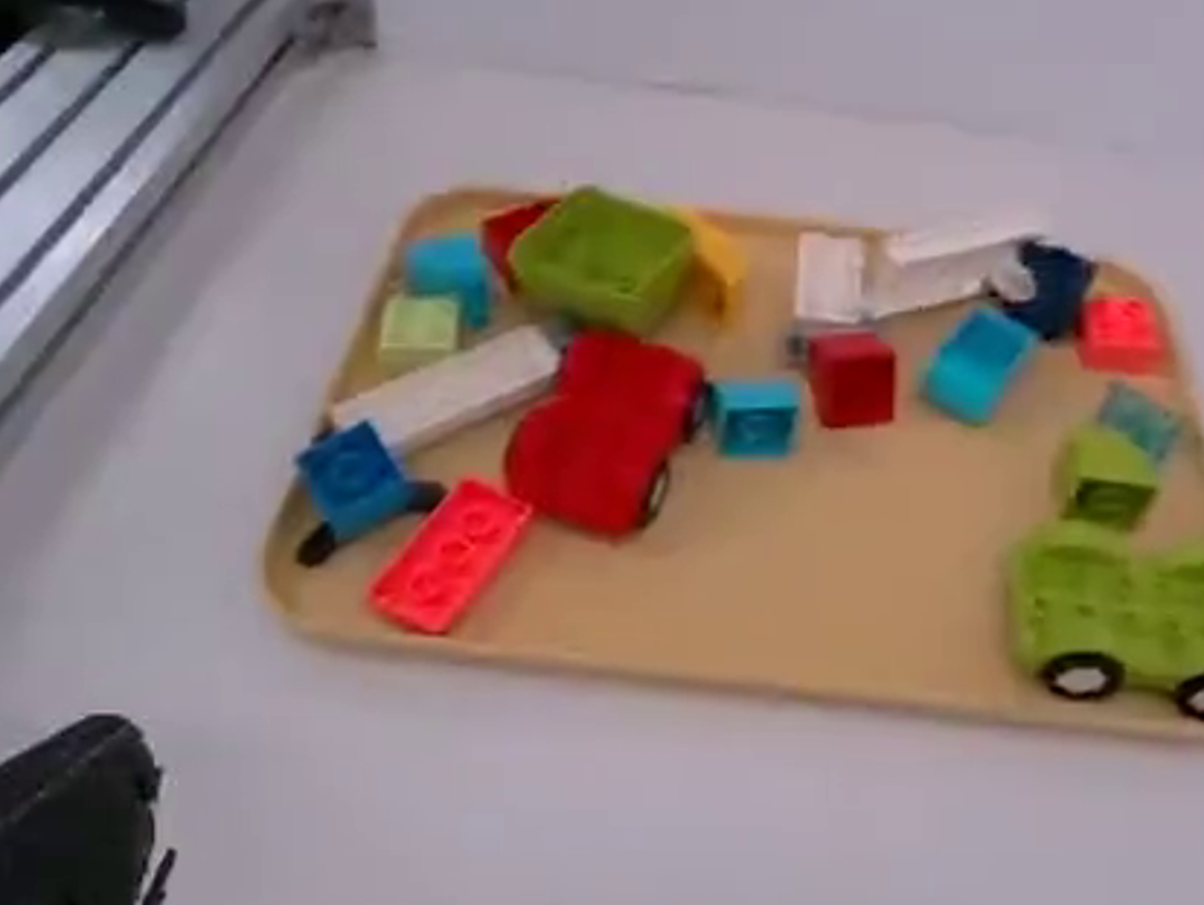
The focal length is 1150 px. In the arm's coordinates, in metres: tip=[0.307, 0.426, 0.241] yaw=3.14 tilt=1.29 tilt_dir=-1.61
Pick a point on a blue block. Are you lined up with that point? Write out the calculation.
Blue block: at (757, 414)
Where the gripper would land if it went straight down: below the picture
Offset right in the picture ≈ 0.049 m
Offset up in the picture ≈ 0.286 m
Picture right, in the arm's axes = (cos(yaw), sin(yaw)) = (cos(3.14), sin(3.14)) = (-1.000, 0.002)
Picture up, in the arm's axes = (-sin(yaw), cos(yaw)) = (-0.002, -1.000)
Move = offset right × picture right + offset up × picture up = 0.049 × (-1.000, 0.002) + 0.286 × (-0.002, -1.000) = (-0.050, -0.286) m
New position = tip + move = (0.307, 0.426) + (-0.050, -0.286) = (0.257, 0.140) m
Length of the move = √((-0.050)² + (-0.286)²) = 0.290 m
Lined up (within 0.02 m)? 0.290 ≥ 0.02, so no
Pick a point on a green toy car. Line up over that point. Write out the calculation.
Green toy car: at (1106, 621)
Where the gripper would land if it went straight down: below the picture
Offset right in the picture ≈ 0.171 m
Offset up in the picture ≈ 0.191 m
Picture right, in the arm's axes = (cos(yaw), sin(yaw)) = (cos(3.14), sin(3.14)) = (-1.000, 0.002)
Picture up, in the arm's axes = (-sin(yaw), cos(yaw)) = (-0.002, -1.000)
Move = offset right × picture right + offset up × picture up = 0.171 × (-1.000, 0.002) + 0.191 × (-0.002, -1.000) = (-0.171, -0.191) m
New position = tip + move = (0.307, 0.426) + (-0.171, -0.191) = (0.136, 0.235) m
Length of the move = √((-0.171)² + (-0.191)²) = 0.256 m
Lined up before moving (within 0.02 m)? 0.256 ≥ 0.02, so no
